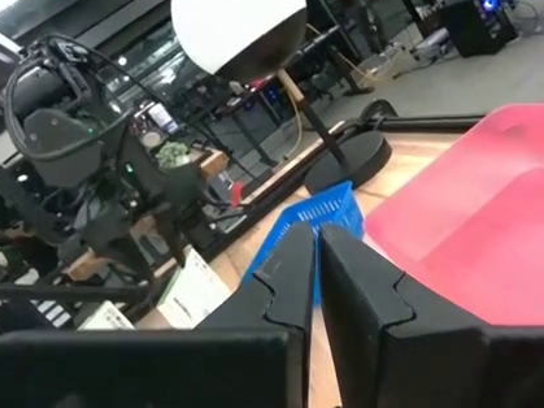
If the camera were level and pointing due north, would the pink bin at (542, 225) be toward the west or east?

east

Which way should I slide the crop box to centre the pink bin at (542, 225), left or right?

right

